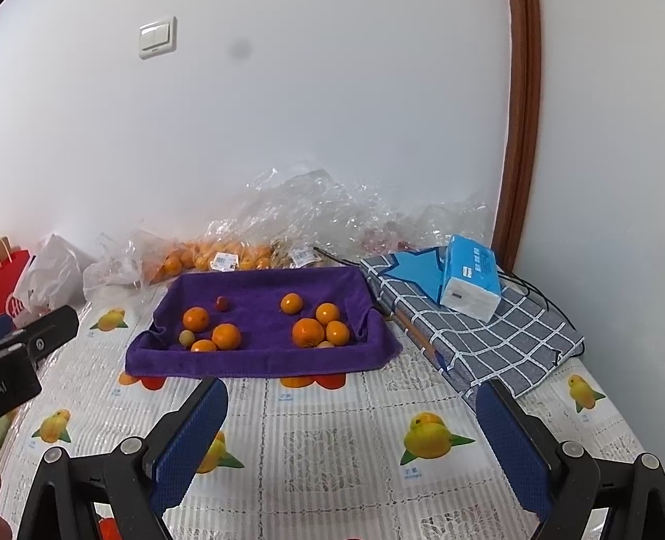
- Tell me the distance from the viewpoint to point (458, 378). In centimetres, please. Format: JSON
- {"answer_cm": 33.8}
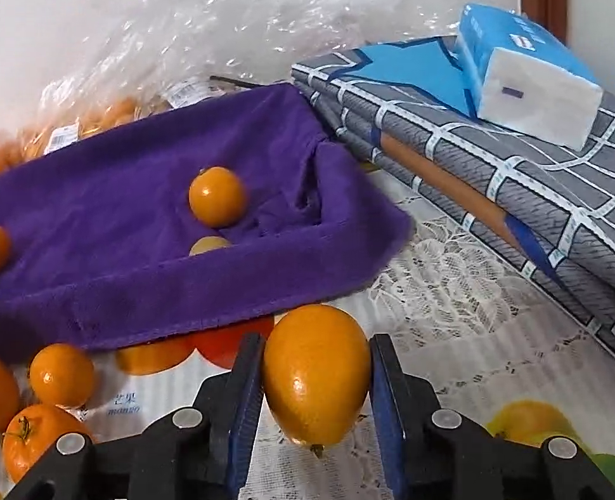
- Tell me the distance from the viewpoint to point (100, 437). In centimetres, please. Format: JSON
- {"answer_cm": 14.0}
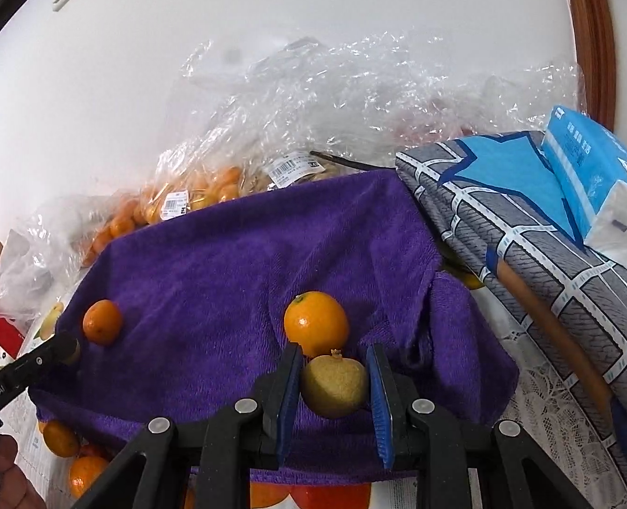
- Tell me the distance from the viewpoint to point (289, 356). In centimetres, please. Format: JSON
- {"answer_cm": 10.4}
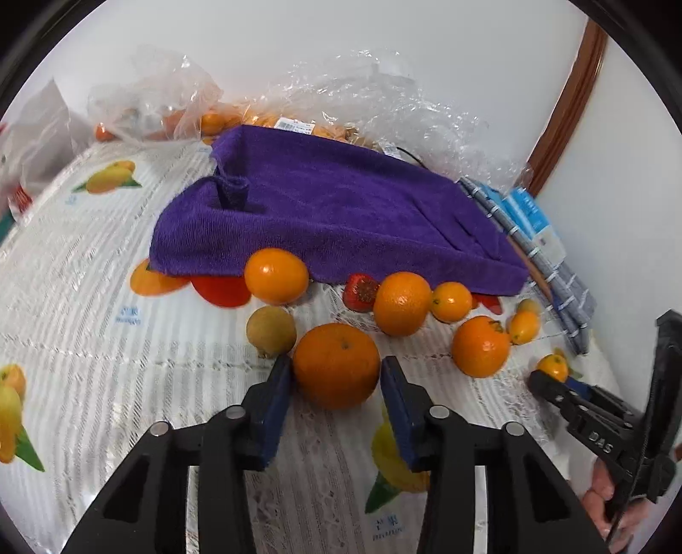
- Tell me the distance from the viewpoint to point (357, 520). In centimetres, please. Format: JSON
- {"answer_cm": 8.4}
